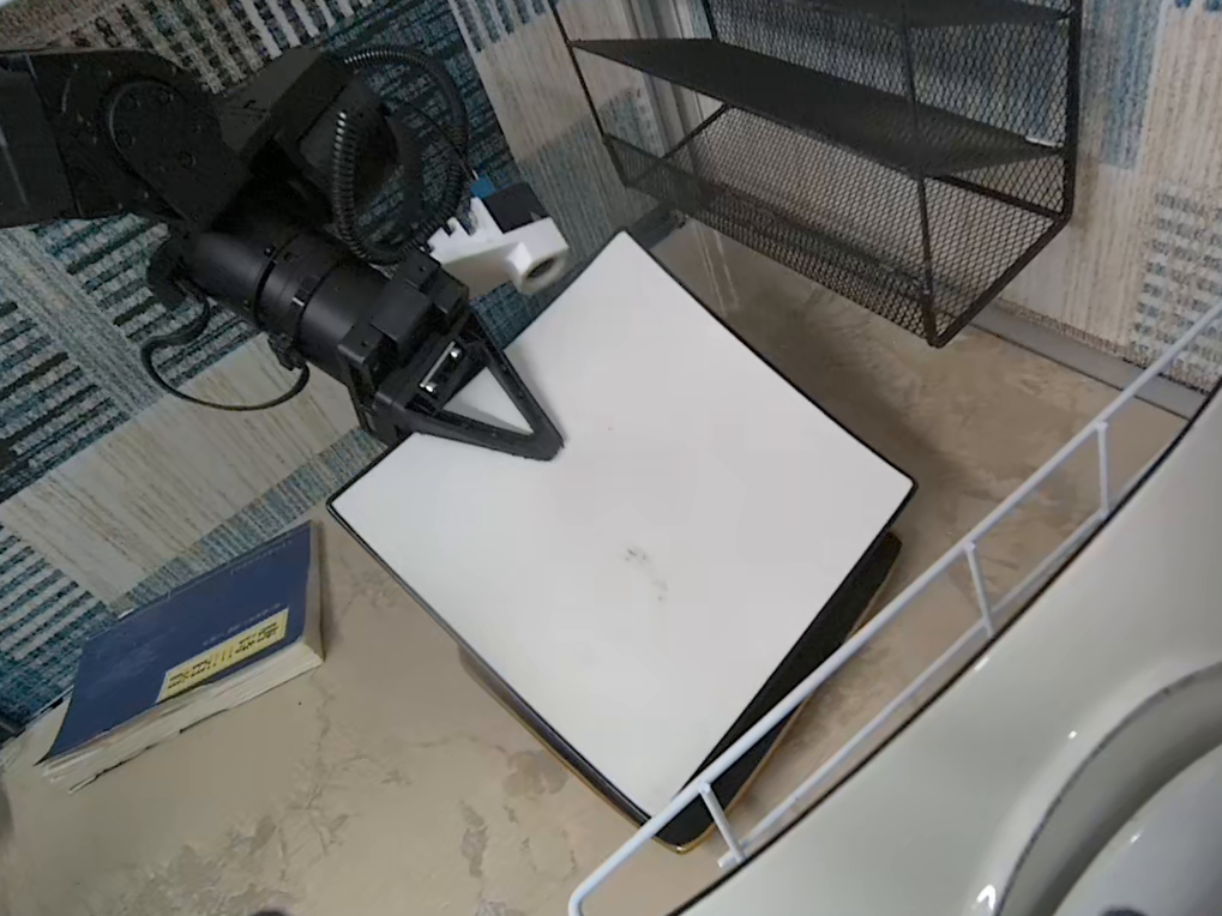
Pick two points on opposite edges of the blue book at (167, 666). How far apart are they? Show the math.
True size ≈ 18.7 cm
Edges: (62, 720), (320, 589)
Size in the image = √((320 − 62)² + (720 − 589)²) = 289 px
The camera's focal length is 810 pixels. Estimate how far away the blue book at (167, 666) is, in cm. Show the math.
Distance from the camera = focal length × true size ÷ size in the image = 810 × 18.7 ÷ 289 = 52.4 cm
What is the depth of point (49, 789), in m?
0.538
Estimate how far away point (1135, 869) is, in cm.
18.7
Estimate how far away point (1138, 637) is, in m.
0.198
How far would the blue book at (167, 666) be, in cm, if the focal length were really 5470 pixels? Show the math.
Distance from the camera = focal length × true size ÷ size in the image = 5470 × 18.7 ÷ 289 = 353.9 cm
